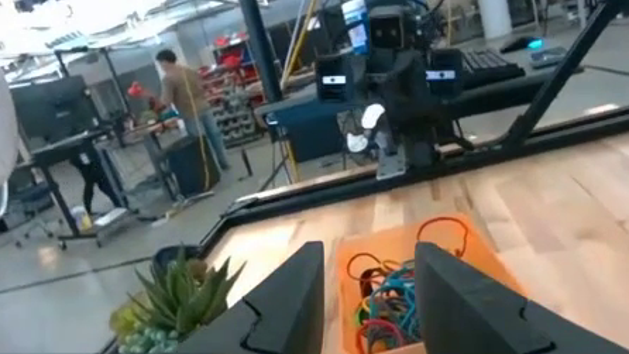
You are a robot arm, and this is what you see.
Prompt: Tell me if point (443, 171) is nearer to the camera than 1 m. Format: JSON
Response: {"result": true}

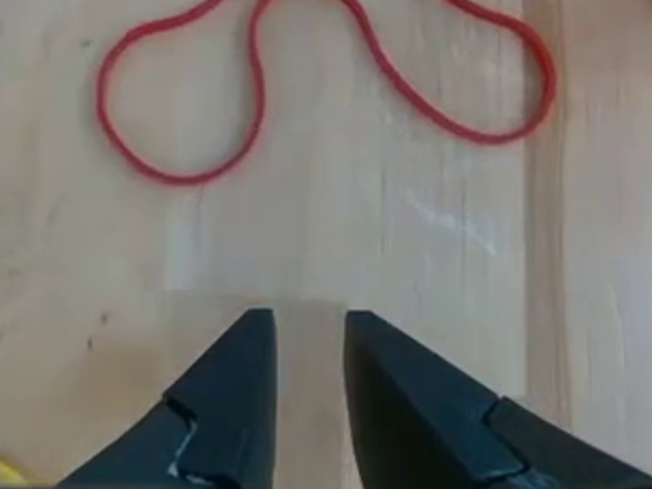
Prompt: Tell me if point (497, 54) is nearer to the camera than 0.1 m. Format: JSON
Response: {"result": false}

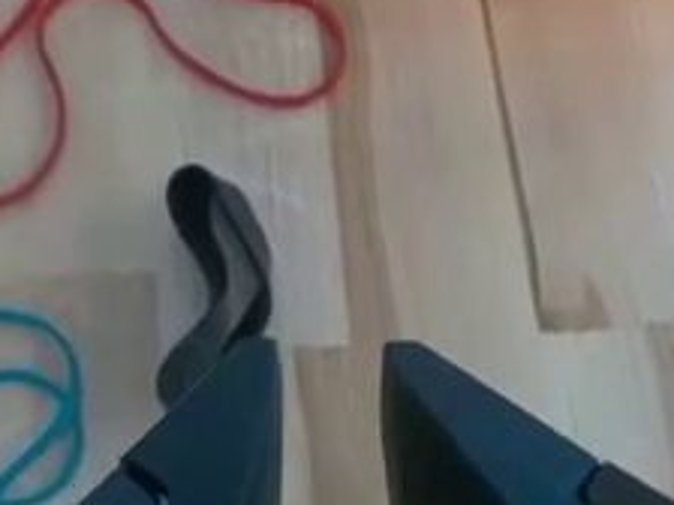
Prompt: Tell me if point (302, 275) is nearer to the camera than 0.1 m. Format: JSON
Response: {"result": false}

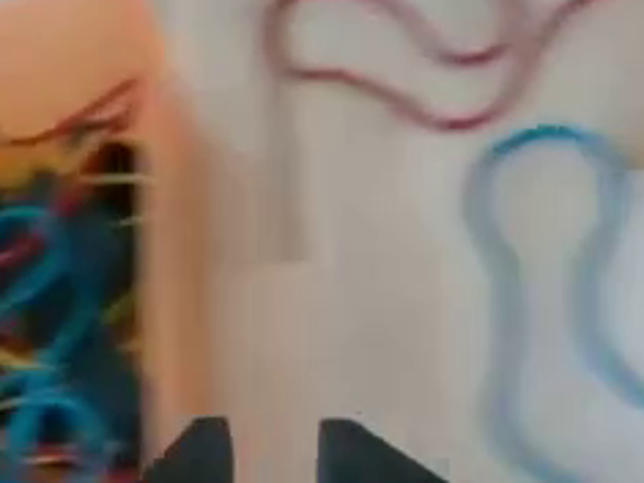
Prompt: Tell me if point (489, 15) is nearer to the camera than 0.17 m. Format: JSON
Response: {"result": false}

